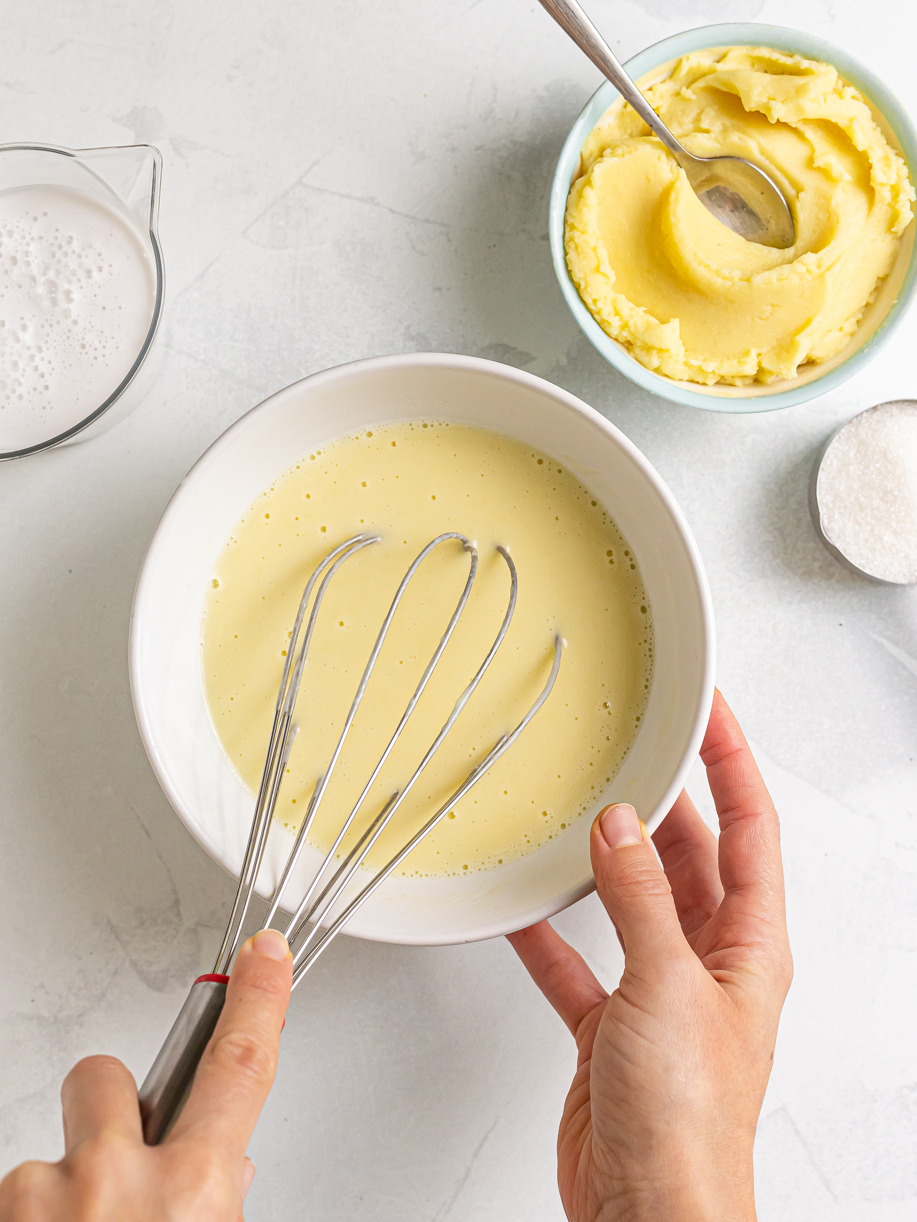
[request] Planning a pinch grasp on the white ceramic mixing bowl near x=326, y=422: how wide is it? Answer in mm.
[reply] Close to 207 millimetres.
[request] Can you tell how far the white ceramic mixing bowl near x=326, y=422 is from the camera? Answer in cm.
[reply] Maybe 42.4 centimetres.
